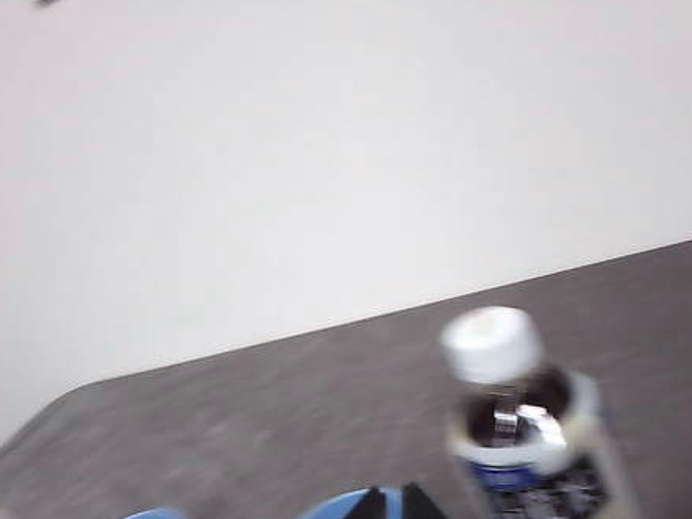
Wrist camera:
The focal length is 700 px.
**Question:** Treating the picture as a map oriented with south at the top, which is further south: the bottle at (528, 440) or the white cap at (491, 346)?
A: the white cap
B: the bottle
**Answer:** A: the white cap

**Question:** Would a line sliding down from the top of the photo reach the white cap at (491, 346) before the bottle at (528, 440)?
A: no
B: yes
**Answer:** B: yes

